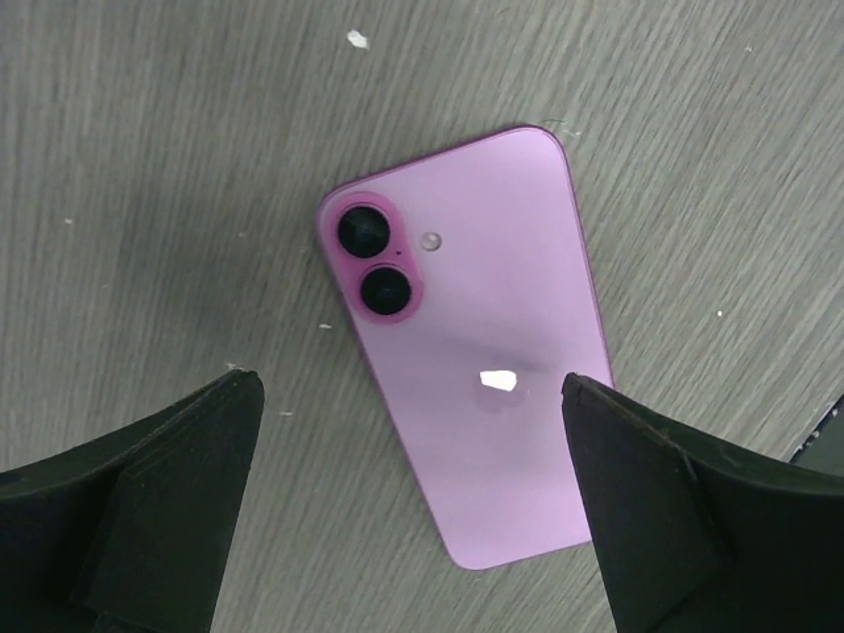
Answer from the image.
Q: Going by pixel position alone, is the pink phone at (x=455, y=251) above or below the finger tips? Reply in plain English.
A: The pink phone at (x=455, y=251) appears above the finger tips in the image.
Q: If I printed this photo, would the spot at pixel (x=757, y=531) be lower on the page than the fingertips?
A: Yes.
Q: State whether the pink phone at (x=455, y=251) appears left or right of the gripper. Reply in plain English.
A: Hmm, right.
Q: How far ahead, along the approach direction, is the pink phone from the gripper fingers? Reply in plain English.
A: About 3.0cm along the axis.
